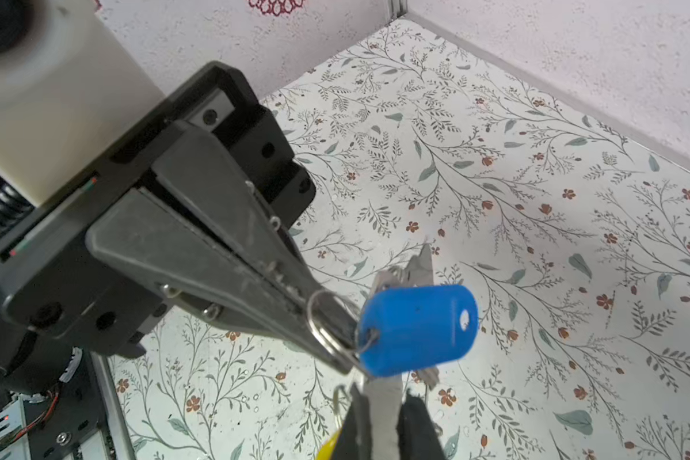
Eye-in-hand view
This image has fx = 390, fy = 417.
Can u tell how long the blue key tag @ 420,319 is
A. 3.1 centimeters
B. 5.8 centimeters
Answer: A.
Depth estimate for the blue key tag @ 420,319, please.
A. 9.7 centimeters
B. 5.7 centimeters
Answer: A.
